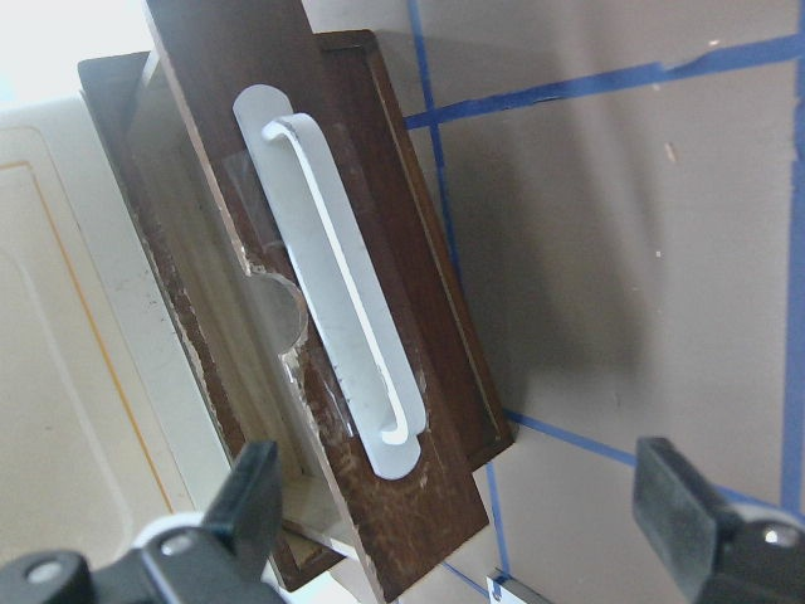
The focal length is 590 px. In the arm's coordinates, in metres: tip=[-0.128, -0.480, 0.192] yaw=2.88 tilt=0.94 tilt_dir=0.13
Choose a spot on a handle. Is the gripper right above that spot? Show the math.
Handle: pixel (333, 291)
Going straight down, the gripper lands at: (789, 246)
Gap right in the image ~ -0.138 m
Gap up in the image ~ -0.027 m
Image right, in the arm's axes = (cos(yaw), sin(yaw)) = (cos(2.88), sin(2.88)) = (-0.966, 0.259)
Image up, in the arm's axes = (-sin(yaw), cos(yaw)) = (-0.259, -0.966)
Move = gap right * image right + gap up * image up = -0.138 * (-0.966, 0.259) + (-0.027) * (-0.259, -0.966) = (0.140, -0.010) m
Target = tip + move = (-0.128, -0.480) + (0.140, -0.010) = (0.012, -0.490) m
Distance to move = sqrt(0.140**2 + (-0.010)**2) = 0.140 m
Lined up (within 0.02 m)? 0.140 >= 0.02, so no
